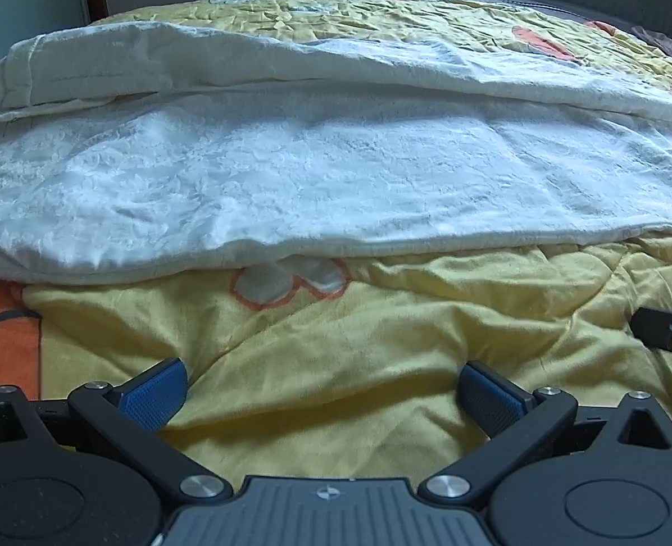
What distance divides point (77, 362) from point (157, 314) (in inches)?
1.53

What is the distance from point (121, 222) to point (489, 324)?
0.170 metres

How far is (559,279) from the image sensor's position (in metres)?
0.172

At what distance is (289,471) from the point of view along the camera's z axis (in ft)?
0.394

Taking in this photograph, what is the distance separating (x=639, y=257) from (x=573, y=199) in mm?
56

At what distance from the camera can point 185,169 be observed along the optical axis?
8.68 inches

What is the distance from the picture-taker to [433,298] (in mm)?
168

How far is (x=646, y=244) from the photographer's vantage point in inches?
7.70

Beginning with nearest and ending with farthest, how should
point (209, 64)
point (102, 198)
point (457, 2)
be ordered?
1. point (102, 198)
2. point (209, 64)
3. point (457, 2)

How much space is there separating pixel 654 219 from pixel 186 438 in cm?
27.7

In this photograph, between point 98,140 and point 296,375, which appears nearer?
point 296,375

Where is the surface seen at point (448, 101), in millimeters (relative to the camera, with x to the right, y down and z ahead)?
(89, -134, 303)

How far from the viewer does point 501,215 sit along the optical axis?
0.202 metres

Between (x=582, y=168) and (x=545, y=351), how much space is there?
0.170 metres

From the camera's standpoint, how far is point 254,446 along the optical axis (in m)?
0.126

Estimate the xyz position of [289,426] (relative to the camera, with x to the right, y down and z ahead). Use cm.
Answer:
(-1.5, 5.0, 13.1)

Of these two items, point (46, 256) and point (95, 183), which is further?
point (95, 183)

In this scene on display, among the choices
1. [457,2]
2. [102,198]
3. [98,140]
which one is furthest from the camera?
[457,2]

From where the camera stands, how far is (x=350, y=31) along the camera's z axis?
0.453 m

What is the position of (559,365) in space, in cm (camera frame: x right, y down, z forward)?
(8.7, 3.6, 14.4)

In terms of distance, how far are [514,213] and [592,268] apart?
50 mm

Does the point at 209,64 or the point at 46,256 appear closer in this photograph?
the point at 46,256

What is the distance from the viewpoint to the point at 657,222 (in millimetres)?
204
